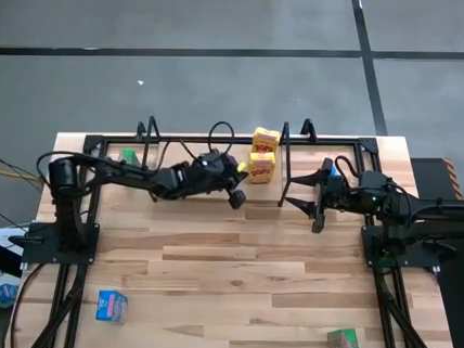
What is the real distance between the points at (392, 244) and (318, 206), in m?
0.256
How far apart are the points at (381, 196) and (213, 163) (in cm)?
38.6
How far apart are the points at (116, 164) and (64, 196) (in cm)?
12.5
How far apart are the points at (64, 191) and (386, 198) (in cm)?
68.9
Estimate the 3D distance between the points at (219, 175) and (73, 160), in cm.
35.9
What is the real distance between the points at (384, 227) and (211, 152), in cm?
51.4
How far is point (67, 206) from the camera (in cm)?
79.2
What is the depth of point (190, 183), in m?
0.854
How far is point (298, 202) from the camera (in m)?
0.828
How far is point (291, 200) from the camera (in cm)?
83.5
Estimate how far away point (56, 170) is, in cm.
70.4
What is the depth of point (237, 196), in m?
0.919
